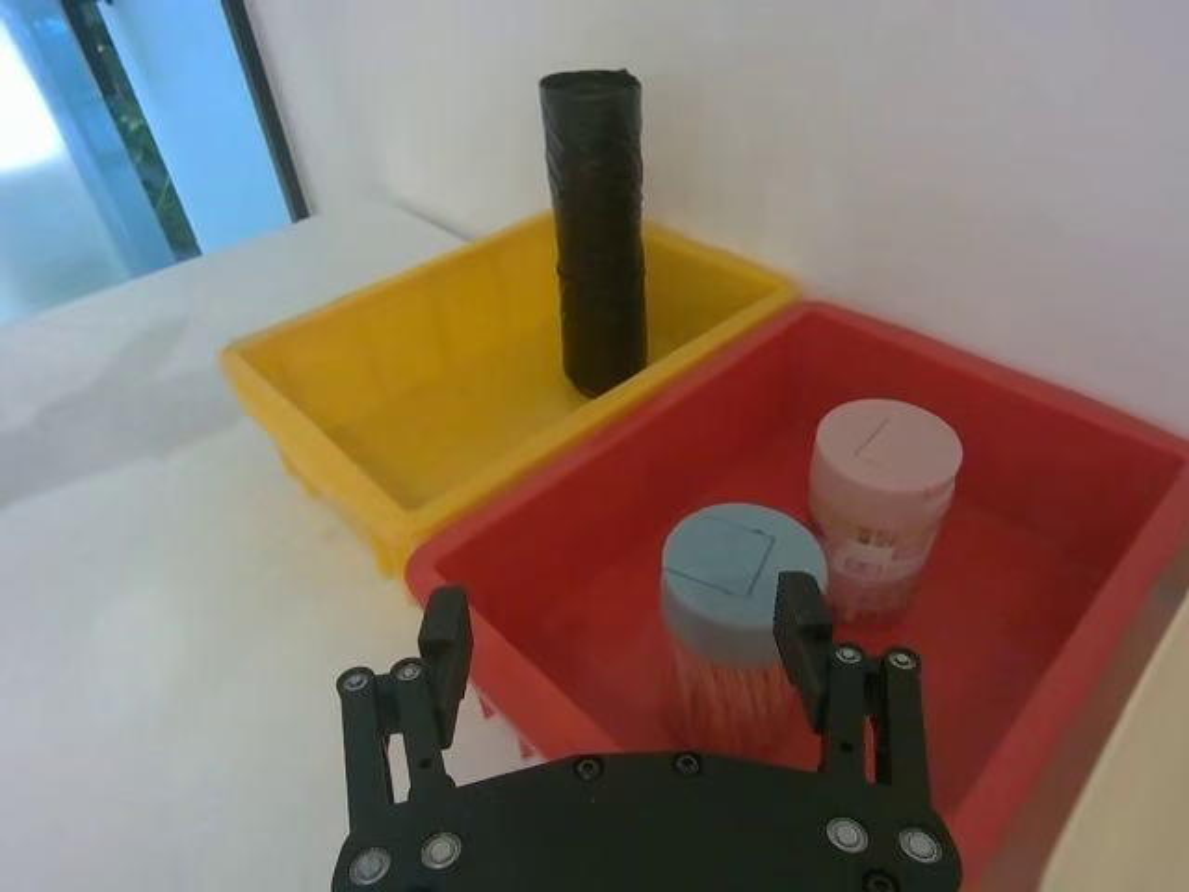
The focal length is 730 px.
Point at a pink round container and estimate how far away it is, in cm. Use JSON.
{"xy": [885, 454], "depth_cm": 25.1}
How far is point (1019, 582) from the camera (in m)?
0.295
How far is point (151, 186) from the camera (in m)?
1.841
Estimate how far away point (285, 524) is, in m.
0.355
